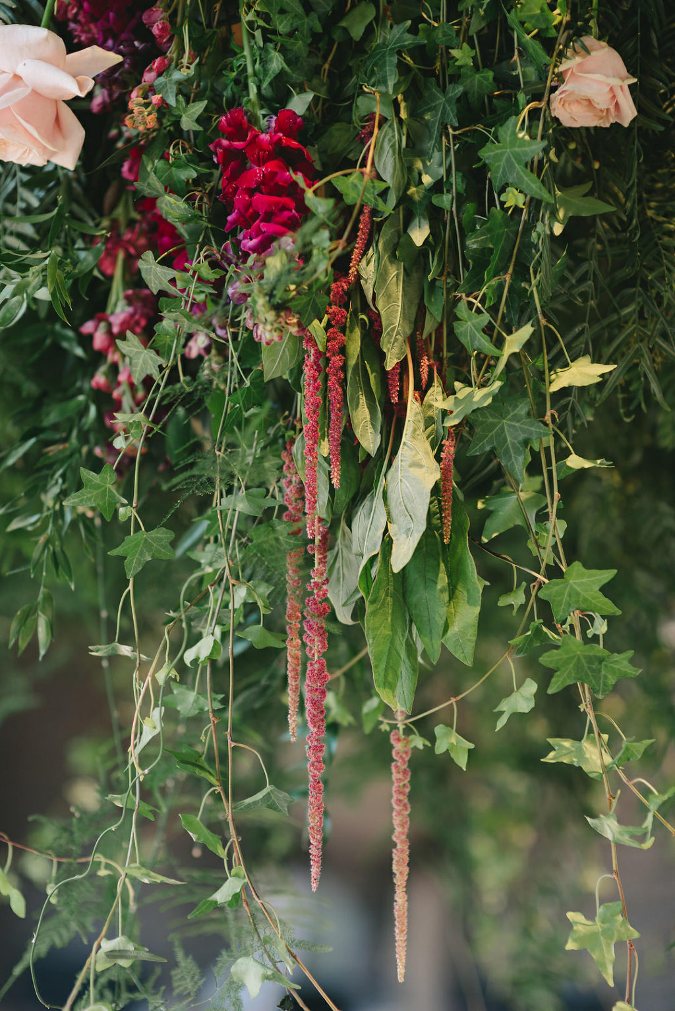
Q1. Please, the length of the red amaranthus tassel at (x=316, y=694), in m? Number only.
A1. 0.245

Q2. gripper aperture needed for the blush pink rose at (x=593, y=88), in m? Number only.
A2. 0.054

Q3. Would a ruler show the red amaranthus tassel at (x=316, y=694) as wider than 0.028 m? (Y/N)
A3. N

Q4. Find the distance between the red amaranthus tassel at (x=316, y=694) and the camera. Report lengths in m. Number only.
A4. 0.562

